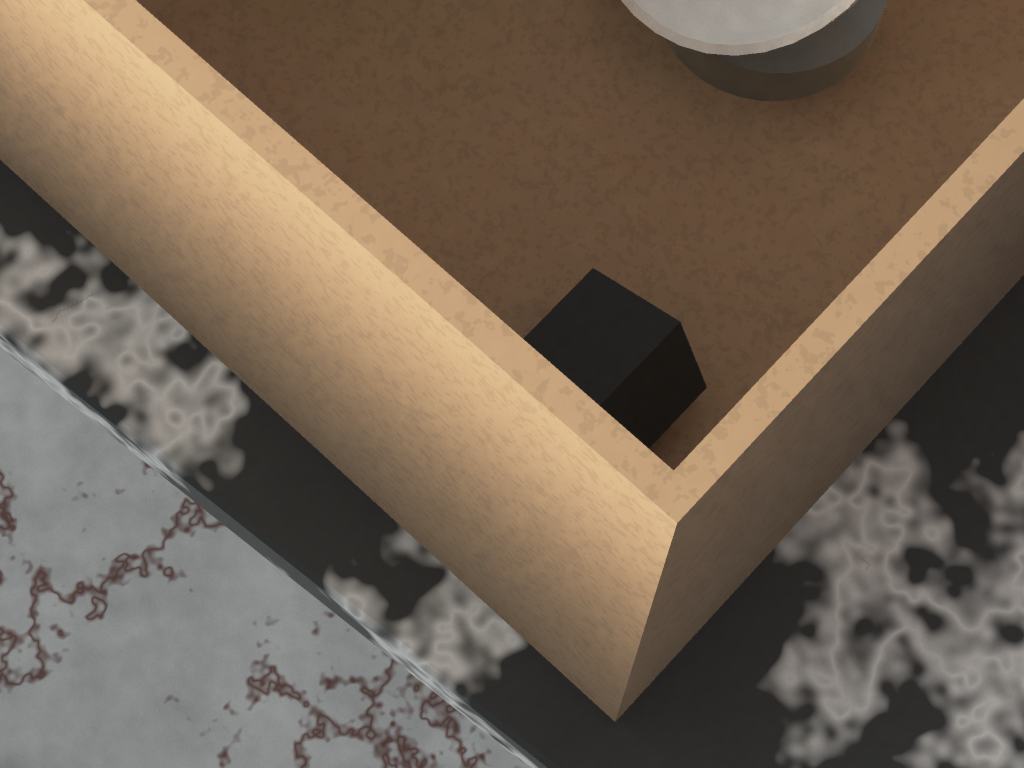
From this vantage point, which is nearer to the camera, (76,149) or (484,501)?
(484,501)

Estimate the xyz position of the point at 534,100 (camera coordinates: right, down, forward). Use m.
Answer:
(0.007, -0.088, 0.657)

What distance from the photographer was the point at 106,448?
4.397 feet

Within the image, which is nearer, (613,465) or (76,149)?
(613,465)

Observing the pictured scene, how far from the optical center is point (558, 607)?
535 mm

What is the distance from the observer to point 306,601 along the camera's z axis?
1310 millimetres

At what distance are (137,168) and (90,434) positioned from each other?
856 mm

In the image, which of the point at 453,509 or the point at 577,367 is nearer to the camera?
the point at 453,509

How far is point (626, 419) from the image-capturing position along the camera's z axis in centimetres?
59.2

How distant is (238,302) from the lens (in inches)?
21.38

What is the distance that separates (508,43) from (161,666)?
0.724m

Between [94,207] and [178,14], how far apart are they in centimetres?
9.9

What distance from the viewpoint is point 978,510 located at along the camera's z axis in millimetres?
620

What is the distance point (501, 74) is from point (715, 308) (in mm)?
100

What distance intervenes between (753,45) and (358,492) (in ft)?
0.566

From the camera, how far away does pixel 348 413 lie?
0.546m

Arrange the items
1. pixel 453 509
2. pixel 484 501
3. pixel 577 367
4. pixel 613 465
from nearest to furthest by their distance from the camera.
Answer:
pixel 613 465 < pixel 484 501 < pixel 453 509 < pixel 577 367

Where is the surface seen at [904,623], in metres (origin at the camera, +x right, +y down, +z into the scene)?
(0.112, 0.069, 0.609)

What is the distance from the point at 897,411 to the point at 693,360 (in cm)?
6.8

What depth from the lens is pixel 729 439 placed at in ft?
1.300

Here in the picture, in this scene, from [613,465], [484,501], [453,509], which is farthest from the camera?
[453,509]

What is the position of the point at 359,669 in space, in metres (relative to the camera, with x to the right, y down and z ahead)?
(-0.093, 0.174, 1.297)

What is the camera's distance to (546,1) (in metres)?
0.668
